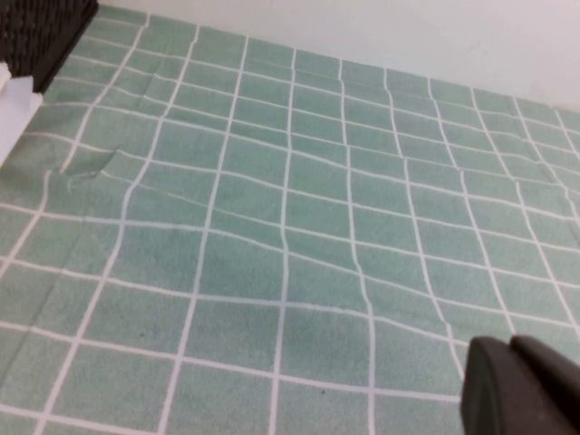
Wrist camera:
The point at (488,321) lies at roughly 34.7 cm from the camera.
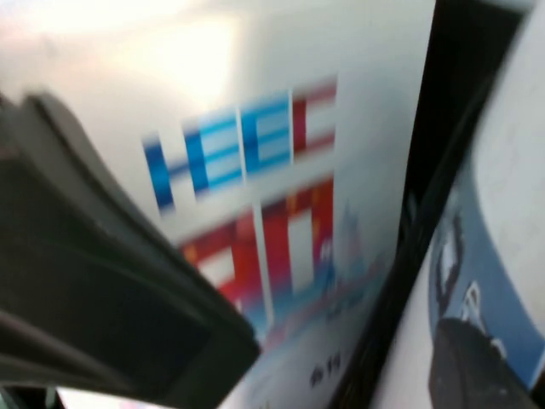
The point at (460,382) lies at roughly 8.7 cm from the camera.
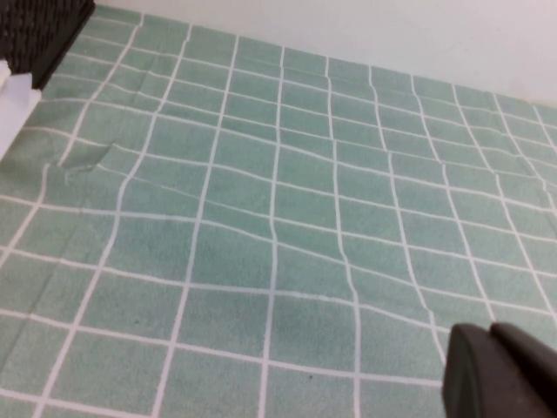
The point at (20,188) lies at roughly 32.2 cm from the camera.
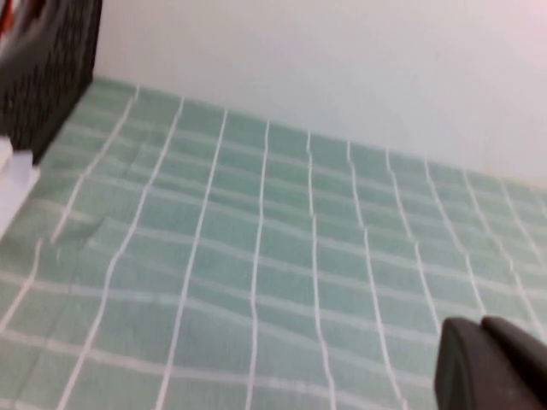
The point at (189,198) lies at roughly 44.2 cm from the camera.
